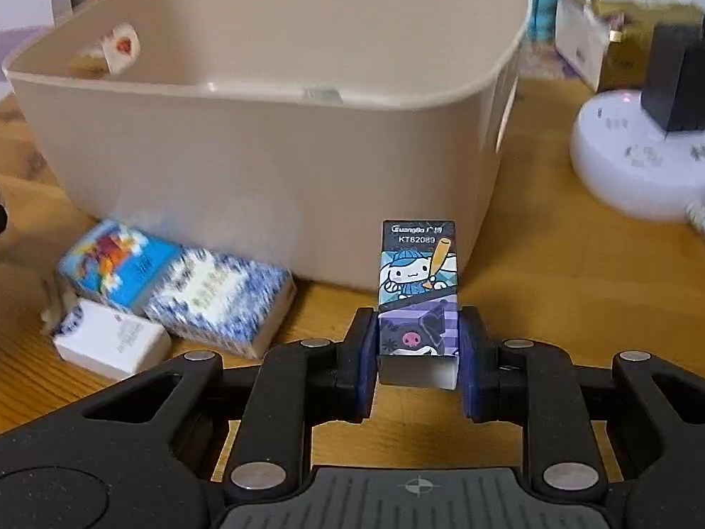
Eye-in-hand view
If the camera stays put, does the round white power strip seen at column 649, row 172 need to go right or left to end up horizontally centred?
left
Where the small cartoon-printed box seen at column 416, row 310 currently is, that's where the round white power strip seen at column 649, row 172 should go; what's the move in the camera's left/right, up/down and forward/back directions? Answer in inches. Positive means left and up and forward.
(5.3, -1.7, -6.3)
Along the horizontal axis of the image, is the small white box seen at column 109, row 342 left or right of the round white power strip?
left
Direction in the image for moving the round white power strip to the small white box seen at column 109, row 342? Answer up or down.
down
Does moving the small cartoon-printed box seen at column 416, row 310 to where the small white box seen at column 109, row 342 is mean moving it farther from the camera or closer to the camera?
farther
Is the small cartoon-printed box seen at column 416, row 310 too wide for gripper fingers that max out at 1.5 inches? Write 1 for yes and 0 for no.
0
